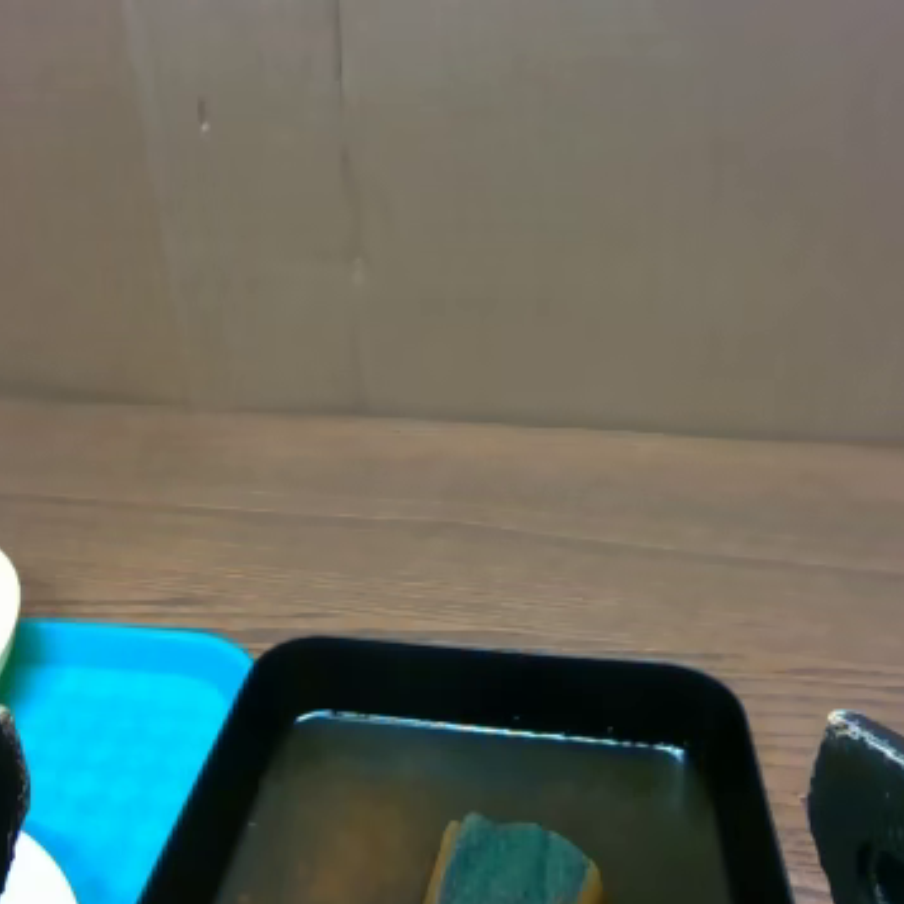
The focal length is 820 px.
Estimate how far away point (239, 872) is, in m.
0.283
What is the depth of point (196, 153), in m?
0.587
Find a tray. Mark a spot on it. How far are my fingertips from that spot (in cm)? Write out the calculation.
Where the fingertips would meet: at (411, 754), depth ~ 9.5 cm
Tray: at (388, 735), depth ~ 33.7 cm
Forward = object depth - fingertip depth = 33.7 - 9.5 = 24.2 cm
Right of the fingertips ~ -1.0 cm
Down from the fingertips ~ 8.1 cm
Distance = sqrt(forward**2 + right**2 + down**2) = sqrt(24.2**2 + (-1.0)**2 + 8.1**2) = 25.5 cm
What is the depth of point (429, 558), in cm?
47.0
